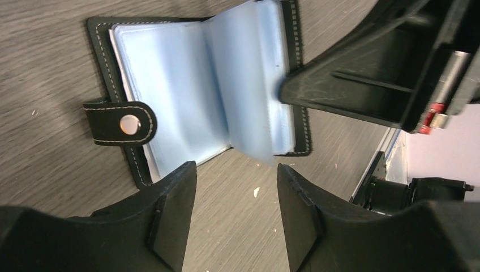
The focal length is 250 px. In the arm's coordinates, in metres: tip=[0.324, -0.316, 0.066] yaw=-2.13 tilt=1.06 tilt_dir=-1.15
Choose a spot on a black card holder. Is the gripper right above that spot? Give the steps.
Black card holder: at (99, 24)
Spot straight below the gripper: (194, 158)
Error right in the image ≈ -0.060 m
Error up in the image ≈ 0.081 m
Image right, in the arm's axes = (cos(yaw), sin(yaw)) = (cos(-2.13), sin(-2.13)) = (-0.531, -0.848)
Image up, in the arm's axes = (-sin(yaw), cos(yaw)) = (0.848, -0.531)
Move = error right × image right + error up × image up = -0.060 × (-0.531, -0.848) + 0.081 × (0.848, -0.531) = (0.101, 0.008) m
New position = tip + move = (0.324, -0.316) + (0.101, 0.008) = (0.425, -0.308) m
Length of the move = √(0.101² + 0.008²) = 0.101 m
Lined up (within 0.02 m)? 0.101 ≥ 0.02, so no
